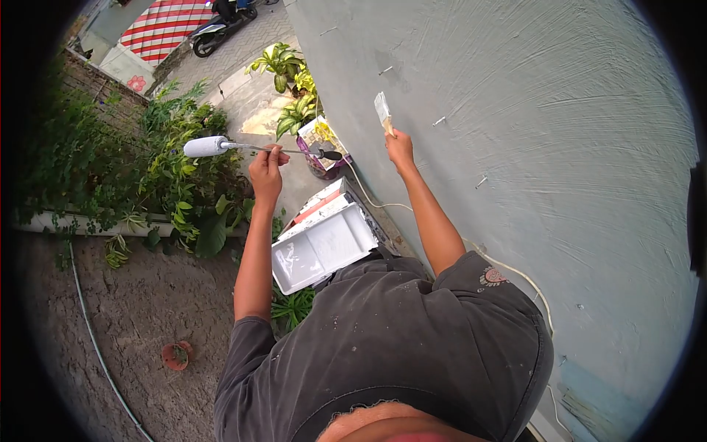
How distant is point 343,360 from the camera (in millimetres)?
207

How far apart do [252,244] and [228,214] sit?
1.99 meters

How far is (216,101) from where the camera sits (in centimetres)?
305.7

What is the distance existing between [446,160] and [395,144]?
171 millimetres

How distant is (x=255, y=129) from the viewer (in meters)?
2.72

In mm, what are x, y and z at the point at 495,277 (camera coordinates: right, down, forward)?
(201, 86, 285)

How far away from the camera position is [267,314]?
42.3 centimetres

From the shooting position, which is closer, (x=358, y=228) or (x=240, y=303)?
(x=240, y=303)

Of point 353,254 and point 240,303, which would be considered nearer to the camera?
point 240,303

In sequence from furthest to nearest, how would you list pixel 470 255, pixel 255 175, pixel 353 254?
pixel 353 254 > pixel 255 175 > pixel 470 255

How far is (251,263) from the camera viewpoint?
1.407ft

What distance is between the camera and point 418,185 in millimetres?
500

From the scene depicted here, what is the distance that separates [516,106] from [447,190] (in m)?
0.49

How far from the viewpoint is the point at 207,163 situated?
1798 millimetres

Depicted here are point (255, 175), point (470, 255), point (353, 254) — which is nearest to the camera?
point (470, 255)

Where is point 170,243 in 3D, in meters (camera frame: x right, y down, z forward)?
(-1.541, 0.196, 1.357)

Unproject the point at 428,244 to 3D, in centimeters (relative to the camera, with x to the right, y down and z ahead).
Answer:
(15.3, 5.7, 48.9)

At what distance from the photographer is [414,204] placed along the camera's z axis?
512 millimetres

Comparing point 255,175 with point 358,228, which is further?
point 358,228

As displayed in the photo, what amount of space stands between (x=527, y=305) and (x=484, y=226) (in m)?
0.47

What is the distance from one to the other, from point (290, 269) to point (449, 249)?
52.3 cm

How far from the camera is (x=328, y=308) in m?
0.33

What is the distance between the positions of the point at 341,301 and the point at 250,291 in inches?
8.02
